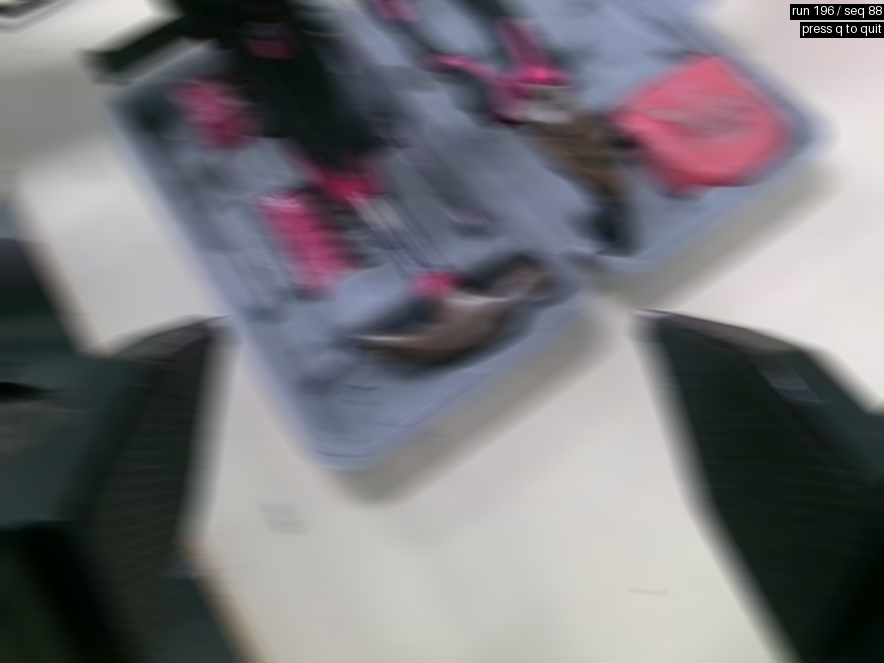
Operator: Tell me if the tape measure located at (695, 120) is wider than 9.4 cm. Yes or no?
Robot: no
